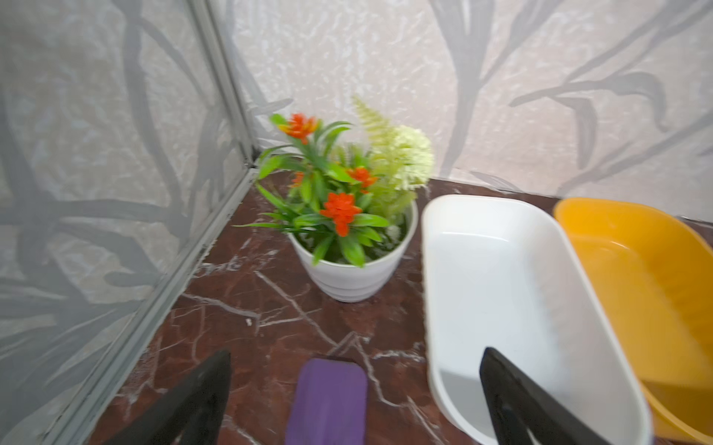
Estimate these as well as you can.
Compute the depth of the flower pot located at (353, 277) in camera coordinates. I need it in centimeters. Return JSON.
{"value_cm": 22}
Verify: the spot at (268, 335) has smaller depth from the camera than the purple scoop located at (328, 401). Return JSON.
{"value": false}
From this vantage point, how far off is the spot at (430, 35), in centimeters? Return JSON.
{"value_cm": 33}
